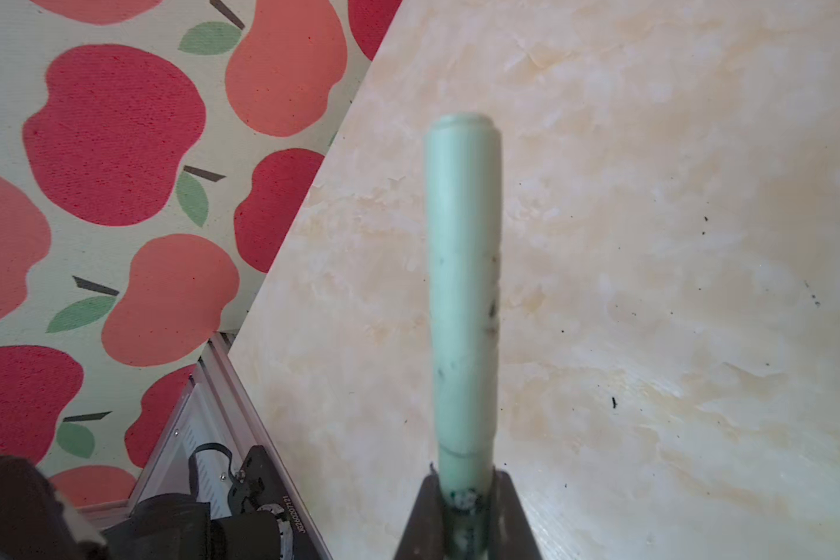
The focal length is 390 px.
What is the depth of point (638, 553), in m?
0.22
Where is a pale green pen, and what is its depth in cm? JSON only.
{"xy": [464, 140], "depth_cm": 5.8}
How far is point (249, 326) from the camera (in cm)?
52.6
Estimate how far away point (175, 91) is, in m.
0.45
